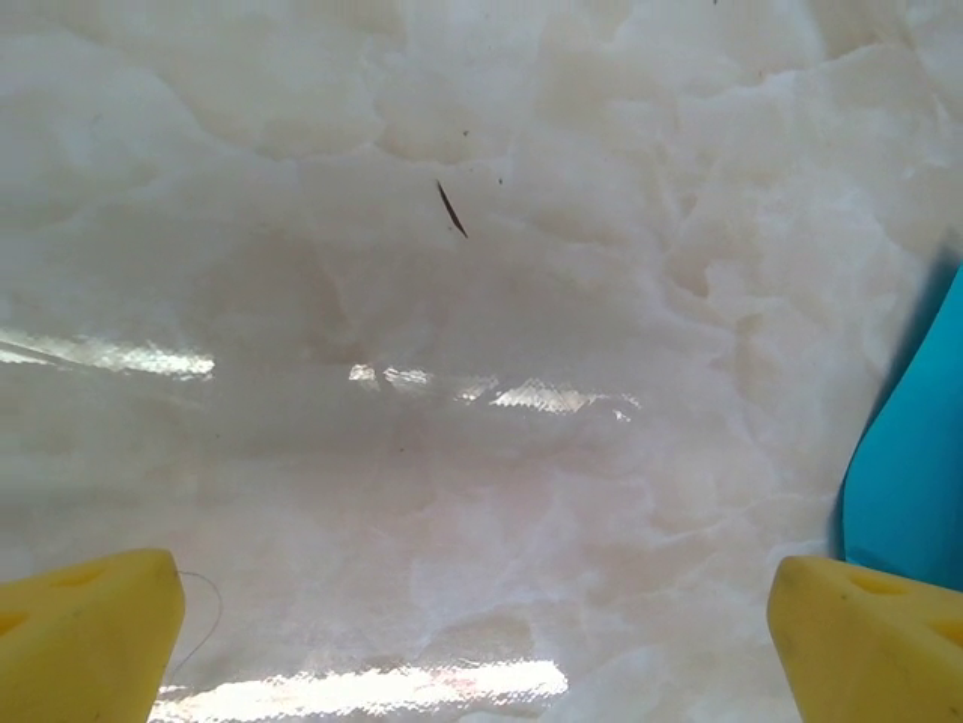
**The thin turquoise-blue paper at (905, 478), left or right of the fingertips, and how much? A rough figure will do.**
122 millimeters to the right to line up with the thin turquoise-blue paper.

